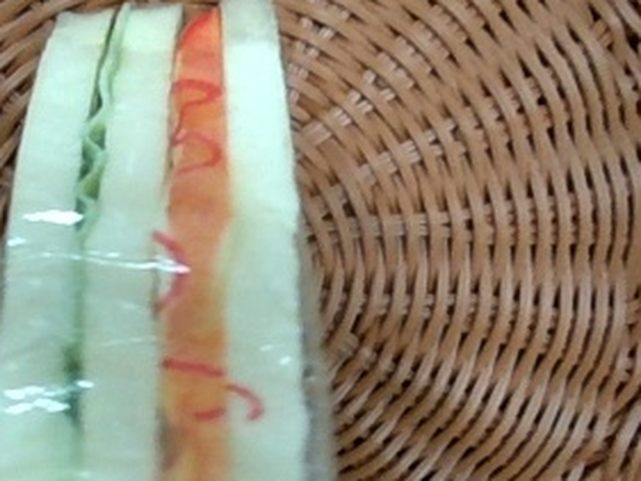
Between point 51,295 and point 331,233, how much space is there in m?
0.080

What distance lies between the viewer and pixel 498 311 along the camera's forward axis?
0.213 metres

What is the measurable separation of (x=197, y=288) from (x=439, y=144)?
0.080 metres

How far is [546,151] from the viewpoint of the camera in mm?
207

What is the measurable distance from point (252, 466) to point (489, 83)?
0.107 m

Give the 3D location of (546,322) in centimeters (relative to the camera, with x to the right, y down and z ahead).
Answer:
(5.2, 1.9, 21.3)

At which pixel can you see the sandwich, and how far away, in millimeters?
(142,466), 136 millimeters

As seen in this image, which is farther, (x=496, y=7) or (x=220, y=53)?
(x=496, y=7)

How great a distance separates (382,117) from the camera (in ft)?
0.673

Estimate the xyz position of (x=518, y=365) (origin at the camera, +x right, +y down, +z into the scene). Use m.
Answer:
(0.046, 0.030, 0.216)

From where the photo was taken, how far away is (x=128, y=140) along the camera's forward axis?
161 millimetres

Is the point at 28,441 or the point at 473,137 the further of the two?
the point at 473,137

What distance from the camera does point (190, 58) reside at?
0.573 ft

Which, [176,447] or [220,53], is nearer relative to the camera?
[176,447]

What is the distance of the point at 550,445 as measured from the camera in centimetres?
22.0

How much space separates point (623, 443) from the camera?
222 millimetres

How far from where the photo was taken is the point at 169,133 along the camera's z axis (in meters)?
0.163

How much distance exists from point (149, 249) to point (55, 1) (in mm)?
75
